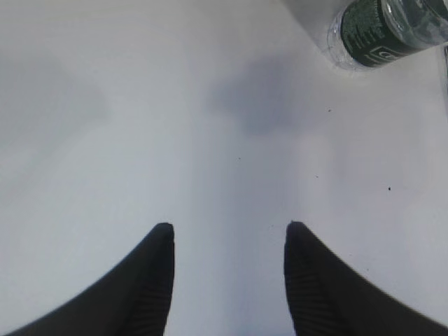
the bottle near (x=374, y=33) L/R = right
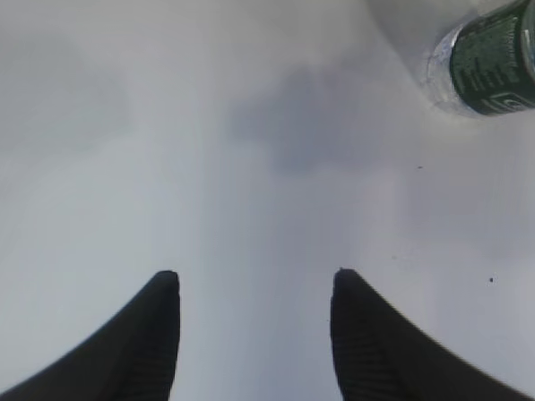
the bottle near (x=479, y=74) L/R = right
